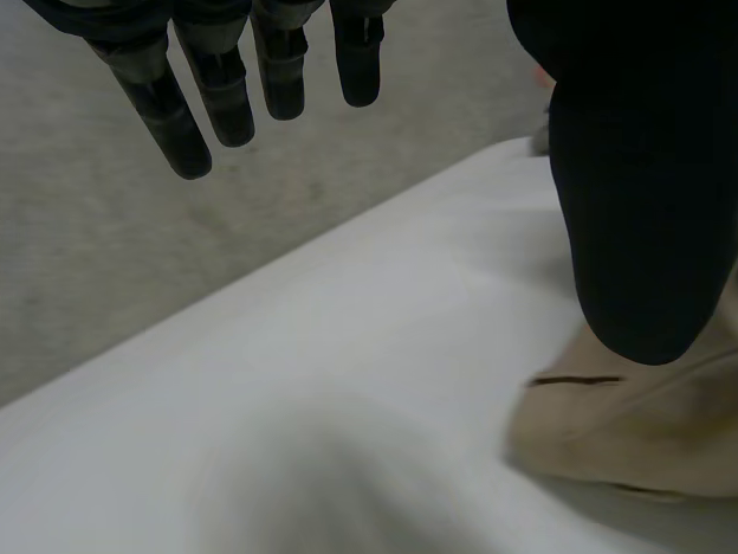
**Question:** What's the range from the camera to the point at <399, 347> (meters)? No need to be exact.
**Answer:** 0.37 m

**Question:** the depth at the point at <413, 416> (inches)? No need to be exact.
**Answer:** 12 in

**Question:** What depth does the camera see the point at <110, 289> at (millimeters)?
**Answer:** 627 mm

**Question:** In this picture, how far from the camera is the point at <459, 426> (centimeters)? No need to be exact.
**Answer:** 28 cm

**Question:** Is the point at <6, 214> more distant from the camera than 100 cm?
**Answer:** no

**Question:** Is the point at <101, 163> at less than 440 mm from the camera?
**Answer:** no

